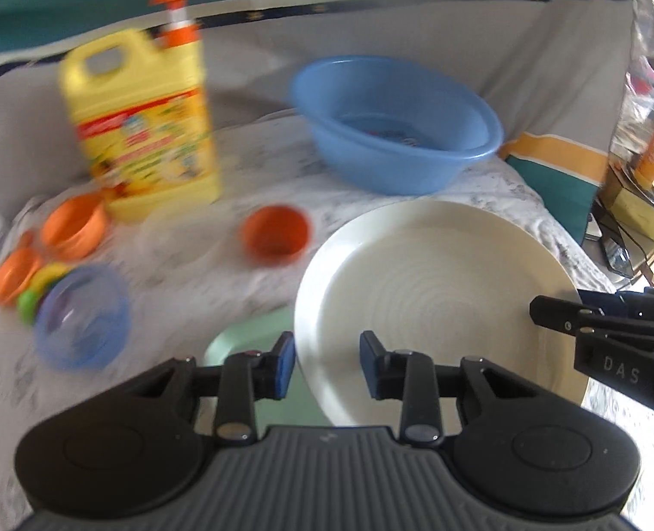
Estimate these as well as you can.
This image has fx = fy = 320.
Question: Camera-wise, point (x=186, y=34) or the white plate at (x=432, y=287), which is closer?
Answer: The white plate at (x=432, y=287).

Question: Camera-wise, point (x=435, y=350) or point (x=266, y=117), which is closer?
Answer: Point (x=435, y=350).

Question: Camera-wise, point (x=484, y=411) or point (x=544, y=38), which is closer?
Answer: Point (x=484, y=411).

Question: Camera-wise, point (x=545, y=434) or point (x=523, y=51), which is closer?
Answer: Point (x=545, y=434).

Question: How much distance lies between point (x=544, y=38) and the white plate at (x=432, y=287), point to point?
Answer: ~55.7 cm.

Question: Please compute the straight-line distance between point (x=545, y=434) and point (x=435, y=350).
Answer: ~12.1 cm.

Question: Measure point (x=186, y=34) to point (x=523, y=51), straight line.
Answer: ~53.5 cm.

